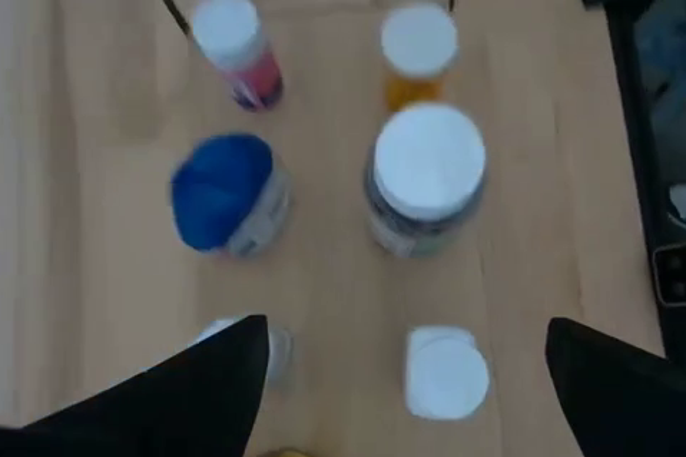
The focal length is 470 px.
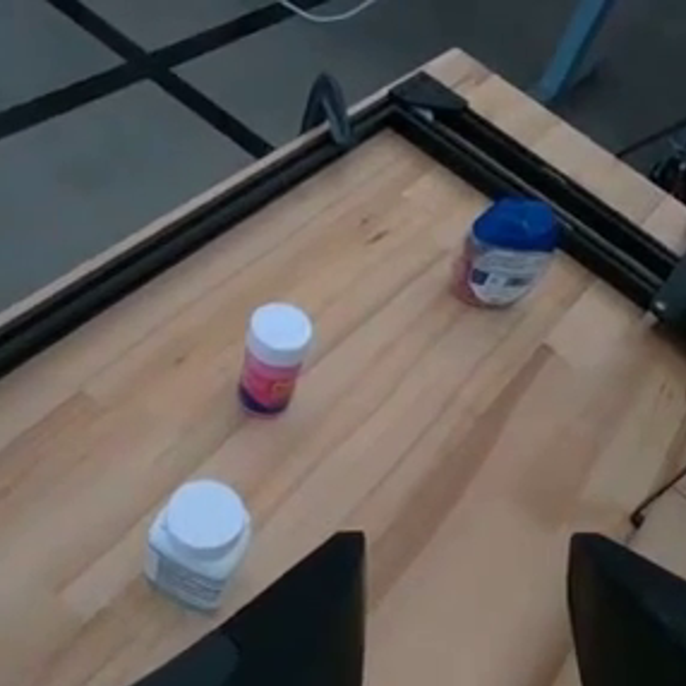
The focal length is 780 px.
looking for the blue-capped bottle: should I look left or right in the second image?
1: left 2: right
2
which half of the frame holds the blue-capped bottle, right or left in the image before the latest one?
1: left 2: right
1
